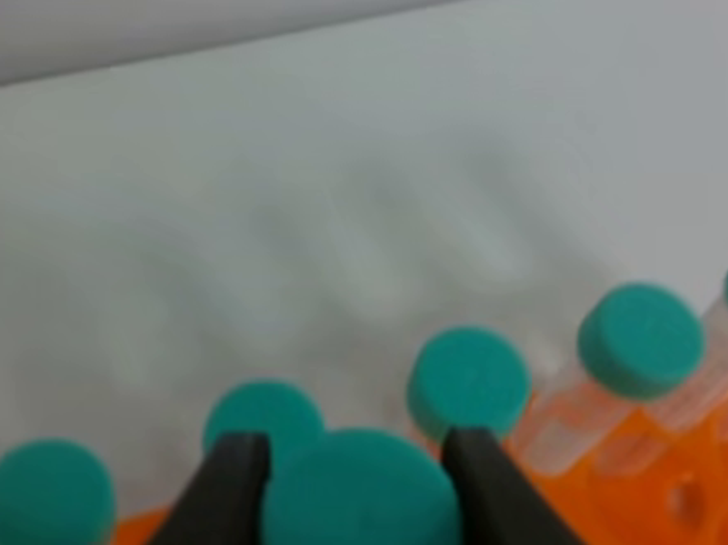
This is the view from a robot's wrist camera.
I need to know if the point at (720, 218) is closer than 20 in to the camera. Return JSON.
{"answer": true}

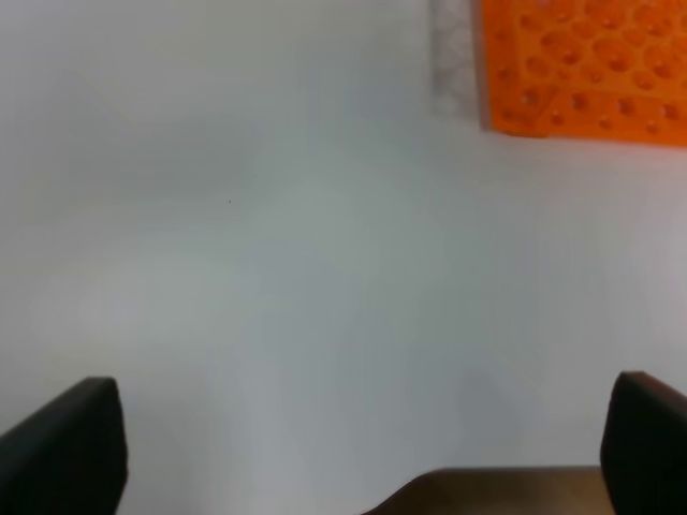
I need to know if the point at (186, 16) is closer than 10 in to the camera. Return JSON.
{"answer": false}

